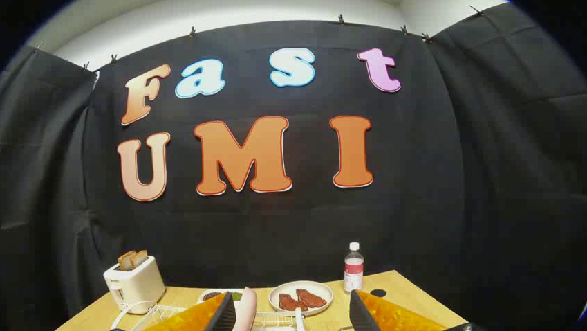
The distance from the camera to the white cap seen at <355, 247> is 23.6 in.
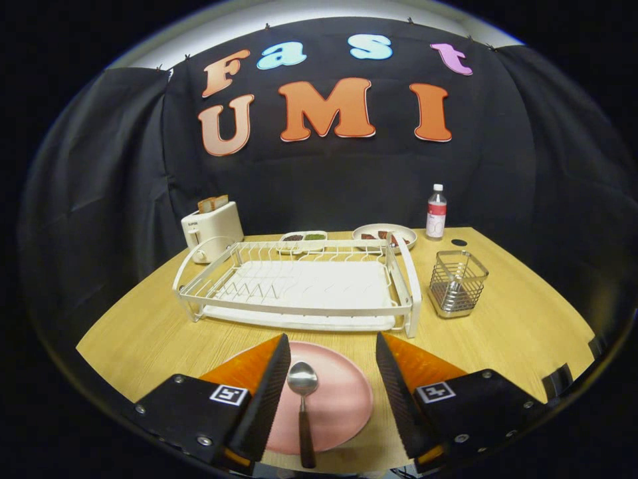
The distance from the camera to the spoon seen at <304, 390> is 7.2 in.
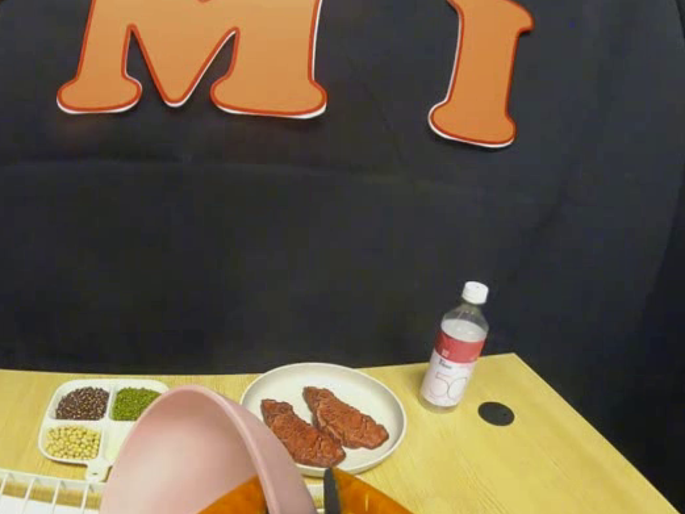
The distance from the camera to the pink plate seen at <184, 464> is 7.6 in.
